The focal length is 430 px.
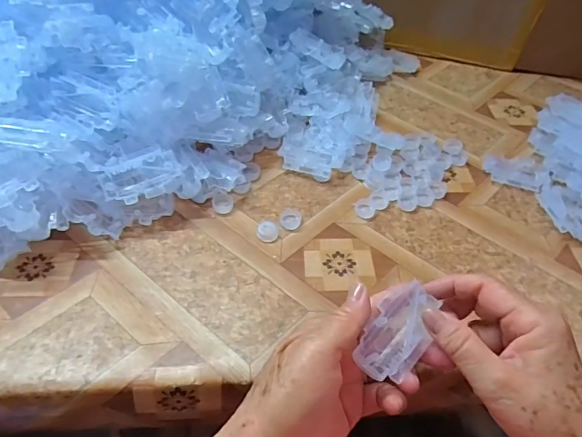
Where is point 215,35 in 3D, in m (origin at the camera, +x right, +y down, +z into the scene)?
(-0.076, -0.184, 0.435)

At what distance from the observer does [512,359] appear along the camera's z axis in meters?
0.257

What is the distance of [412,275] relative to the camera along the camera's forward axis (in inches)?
15.57

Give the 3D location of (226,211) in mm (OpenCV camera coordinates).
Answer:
(-64, -7, 426)

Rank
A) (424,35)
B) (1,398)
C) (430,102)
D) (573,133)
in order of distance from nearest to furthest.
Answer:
(1,398) < (573,133) < (430,102) < (424,35)

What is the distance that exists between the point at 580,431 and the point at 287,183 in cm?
31.5

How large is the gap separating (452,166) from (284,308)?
268 millimetres

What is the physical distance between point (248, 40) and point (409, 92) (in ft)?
0.807

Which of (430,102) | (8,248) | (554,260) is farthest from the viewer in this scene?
(430,102)

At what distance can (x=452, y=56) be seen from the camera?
2.136ft

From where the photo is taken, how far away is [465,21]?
61.7 cm

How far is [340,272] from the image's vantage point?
15.33 inches

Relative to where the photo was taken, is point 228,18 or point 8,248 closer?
point 8,248

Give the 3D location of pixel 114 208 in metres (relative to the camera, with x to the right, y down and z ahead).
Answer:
(-0.163, -0.009, 0.398)

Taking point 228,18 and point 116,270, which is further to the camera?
point 228,18

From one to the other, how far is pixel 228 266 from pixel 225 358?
0.085m

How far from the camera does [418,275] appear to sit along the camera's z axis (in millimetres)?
397

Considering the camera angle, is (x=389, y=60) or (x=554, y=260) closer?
(x=554, y=260)

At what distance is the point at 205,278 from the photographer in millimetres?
375

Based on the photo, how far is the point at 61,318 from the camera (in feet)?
1.121

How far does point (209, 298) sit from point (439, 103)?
41.1 cm

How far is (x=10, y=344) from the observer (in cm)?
32.4

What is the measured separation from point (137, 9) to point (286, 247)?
0.910 feet
